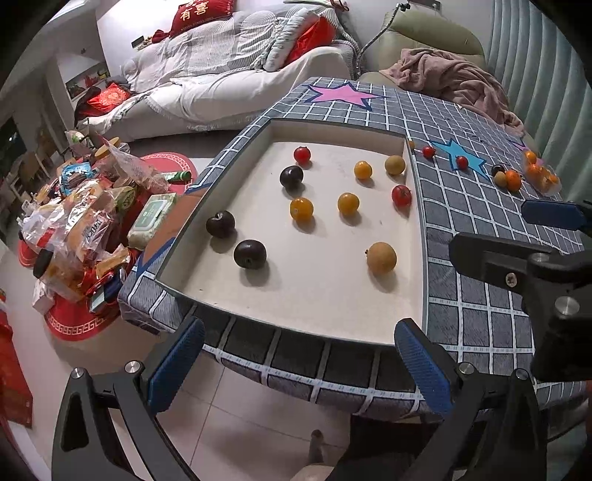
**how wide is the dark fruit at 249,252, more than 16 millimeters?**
Yes.

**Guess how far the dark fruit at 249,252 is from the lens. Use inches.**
7.3 inches.

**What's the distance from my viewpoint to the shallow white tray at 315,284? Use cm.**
18.8 centimeters.

